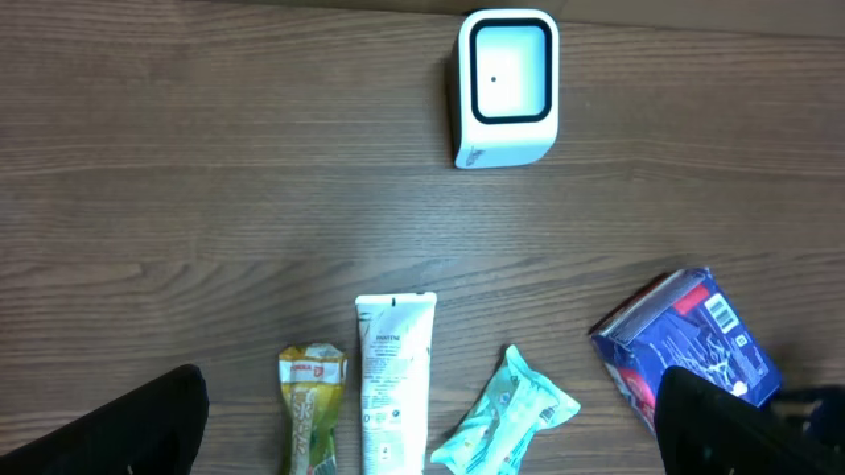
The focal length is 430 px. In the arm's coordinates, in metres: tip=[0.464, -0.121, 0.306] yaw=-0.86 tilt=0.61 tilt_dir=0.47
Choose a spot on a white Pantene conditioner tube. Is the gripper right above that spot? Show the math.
White Pantene conditioner tube: at (394, 316)
Where the gripper would land: (369, 319)
Offset right in the picture ~ 0.022 m
Offset up in the picture ~ 0.004 m
Picture right, in the arm's axes = (cos(yaw), sin(yaw)) = (cos(-0.86), sin(-0.86)) = (0.652, -0.758)
Picture up, in the arm's axes = (-sin(yaw), cos(yaw)) = (0.758, 0.652)
Move = offset right * picture right + offset up * picture up = 0.022 * (0.652, -0.758) + 0.004 * (0.758, 0.652) = (0.017, -0.014) m
Target = tip + move = (0.464, -0.121) + (0.017, -0.014) = (0.481, -0.135) m
Length of the move = sqrt(0.017**2 + (-0.014)**2) = 0.022 m
Lined up (within 0.02 m)? 0.022 >= 0.02, so no
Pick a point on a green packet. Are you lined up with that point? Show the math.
Green packet: at (312, 364)
Where the gripper would land: (369, 319)
Offset right in the picture ~ -0.046 m
Offset up in the picture ~ -0.035 m
Picture right, in the arm's axes = (cos(yaw), sin(yaw)) = (cos(-0.86), sin(-0.86)) = (0.652, -0.758)
Picture up, in the arm's axes = (-sin(yaw), cos(yaw)) = (0.758, 0.652)
Move = offset right * picture right + offset up * picture up = -0.046 * (0.652, -0.758) + (-0.035) * (0.758, 0.652) = (-0.057, 0.012) m
Target = tip + move = (0.464, -0.121) + (-0.057, 0.012) = (0.407, -0.109) m
Length of the move = sqrt((-0.057)**2 + 0.012**2) = 0.058 m
Lined up (within 0.02 m)? 0.058 >= 0.02, so no
